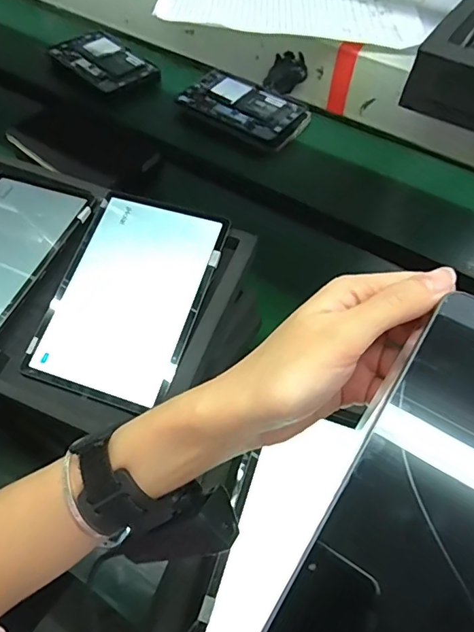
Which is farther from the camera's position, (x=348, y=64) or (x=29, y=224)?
(x=29, y=224)

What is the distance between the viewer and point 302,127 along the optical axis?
1.153 meters

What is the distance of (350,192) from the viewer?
120.8 cm

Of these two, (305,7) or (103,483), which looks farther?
(305,7)

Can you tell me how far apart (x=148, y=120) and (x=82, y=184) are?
1.842ft

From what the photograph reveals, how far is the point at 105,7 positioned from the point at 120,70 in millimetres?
816

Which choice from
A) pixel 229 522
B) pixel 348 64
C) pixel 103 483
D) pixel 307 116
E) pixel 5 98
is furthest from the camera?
pixel 307 116

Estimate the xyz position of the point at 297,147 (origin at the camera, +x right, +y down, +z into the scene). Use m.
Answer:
(0.140, -0.400, 1.177)

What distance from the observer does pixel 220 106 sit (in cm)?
113.6

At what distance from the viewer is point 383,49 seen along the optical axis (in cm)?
37.7

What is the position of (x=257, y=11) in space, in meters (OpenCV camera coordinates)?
(0.015, -0.245, 0.399)

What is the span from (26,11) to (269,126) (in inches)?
34.01

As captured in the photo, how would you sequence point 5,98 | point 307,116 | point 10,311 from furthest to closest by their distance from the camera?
point 307,116, point 5,98, point 10,311

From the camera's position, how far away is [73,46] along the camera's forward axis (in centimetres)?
124.7

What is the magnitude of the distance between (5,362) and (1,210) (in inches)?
8.78

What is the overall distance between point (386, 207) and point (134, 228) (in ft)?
2.559

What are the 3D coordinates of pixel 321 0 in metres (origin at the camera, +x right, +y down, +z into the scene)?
(0.070, -0.268, 0.427)

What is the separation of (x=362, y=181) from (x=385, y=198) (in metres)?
0.069

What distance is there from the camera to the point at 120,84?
1138 mm

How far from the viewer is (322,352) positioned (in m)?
0.205

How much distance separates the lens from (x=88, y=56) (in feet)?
3.987

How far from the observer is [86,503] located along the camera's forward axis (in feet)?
0.805

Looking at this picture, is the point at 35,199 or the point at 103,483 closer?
the point at 103,483
